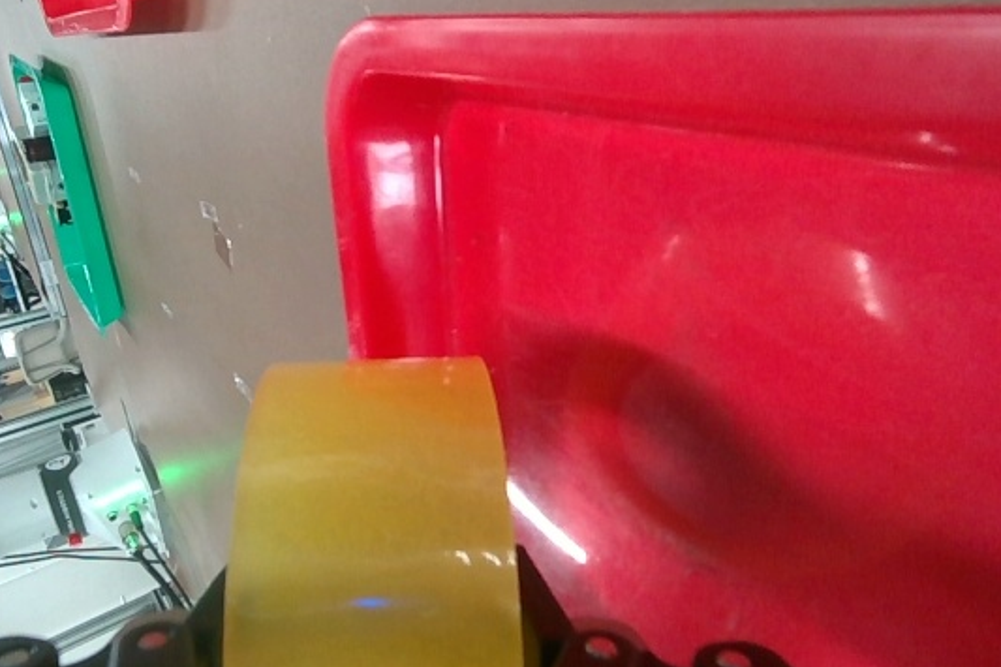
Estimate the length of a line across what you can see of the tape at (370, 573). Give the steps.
True size: about 4.9 cm
Edge pixels: (230, 558), (515, 558)
Apparent size = 515 - 230 = 285 px
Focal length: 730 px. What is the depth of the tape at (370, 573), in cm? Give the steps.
Distance from the camera = focal length * true size / apparent size = 730 * 4.9 / 285 = 12.6 cm
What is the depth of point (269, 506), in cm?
13.0
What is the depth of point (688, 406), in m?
0.172
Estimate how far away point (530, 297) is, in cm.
21.1
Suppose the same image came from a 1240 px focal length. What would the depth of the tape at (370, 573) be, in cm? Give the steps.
Distance from the camera = focal length * true size / apparent size = 1240 * 4.9 / 285 = 21.3 cm
